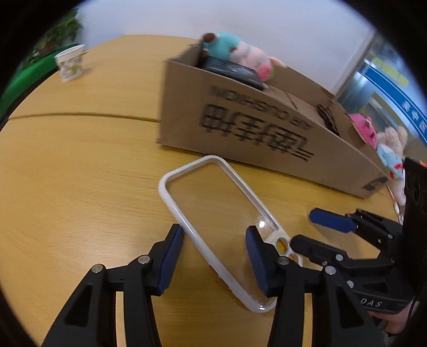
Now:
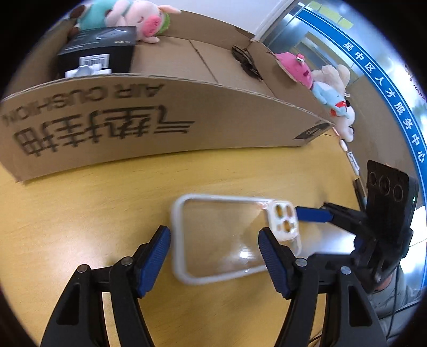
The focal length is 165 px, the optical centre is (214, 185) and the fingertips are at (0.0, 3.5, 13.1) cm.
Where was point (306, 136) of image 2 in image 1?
[370, 188]
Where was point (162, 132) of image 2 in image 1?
[295, 156]
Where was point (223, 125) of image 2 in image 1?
[325, 163]
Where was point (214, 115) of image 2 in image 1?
[324, 154]
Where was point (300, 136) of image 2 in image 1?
[366, 186]
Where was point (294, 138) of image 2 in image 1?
[361, 187]
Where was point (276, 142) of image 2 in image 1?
[349, 188]
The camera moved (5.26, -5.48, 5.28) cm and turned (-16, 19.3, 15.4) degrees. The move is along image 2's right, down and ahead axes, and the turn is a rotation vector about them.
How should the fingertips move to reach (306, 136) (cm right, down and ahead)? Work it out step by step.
Match in image 1: (370, 188)
Lens distortion: too large to triangulate
Depth by eye ≈ 22.7 cm
Right of the camera ≈ 14.8 cm
Down from the camera ≈ -7.8 cm
Offset = (right, down, depth) - fingertips = (14.8, -7.8, 22.7) - (0.0, 3.5, 13.1) = (14.8, -11.3, 9.6) cm
Would closing now pinch that exact spot? no
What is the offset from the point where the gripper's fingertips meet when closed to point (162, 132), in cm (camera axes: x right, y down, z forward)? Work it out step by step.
Match in image 1: (295, 156)
Lens distortion: too large to triangulate
Depth by eye ≈ 11.1 cm
Right of the camera ≈ -3.7 cm
Down from the camera ≈ -3.8 cm
Offset = (right, down, depth) - fingertips = (-3.7, -3.8, 11.1) - (0.0, 3.5, 13.1) = (-3.7, -7.3, -2.0) cm
Would closing now pinch that exact spot? no
